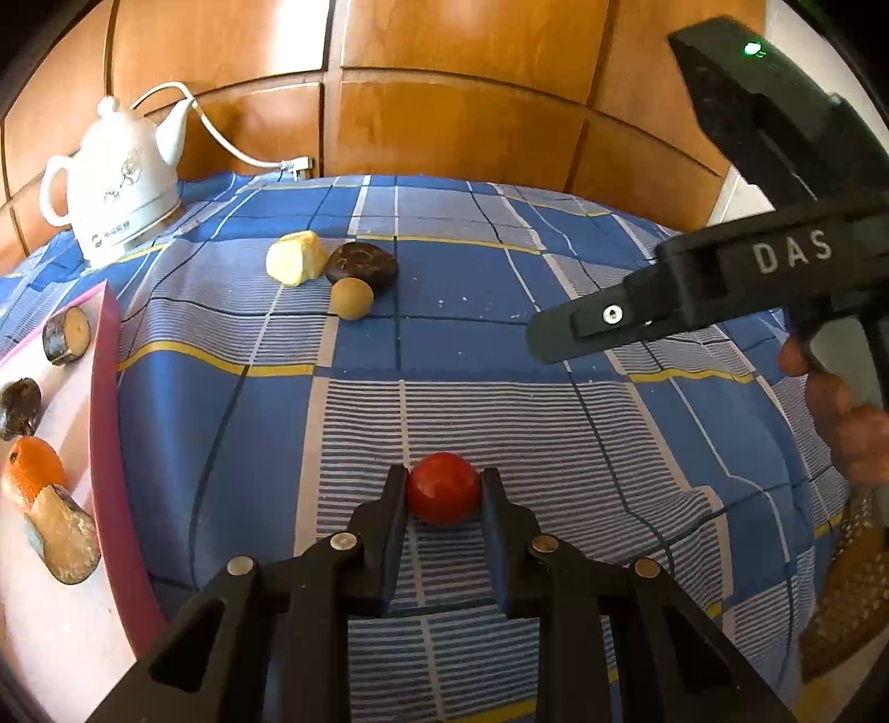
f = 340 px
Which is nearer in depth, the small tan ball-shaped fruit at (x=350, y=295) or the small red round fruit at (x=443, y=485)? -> small red round fruit
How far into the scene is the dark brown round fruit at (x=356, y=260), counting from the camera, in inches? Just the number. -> 7.6
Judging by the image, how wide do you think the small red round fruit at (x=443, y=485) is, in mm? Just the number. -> 24
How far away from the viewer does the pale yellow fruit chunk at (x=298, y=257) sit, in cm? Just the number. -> 18.9
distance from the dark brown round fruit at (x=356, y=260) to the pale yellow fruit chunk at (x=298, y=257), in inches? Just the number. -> 1.5
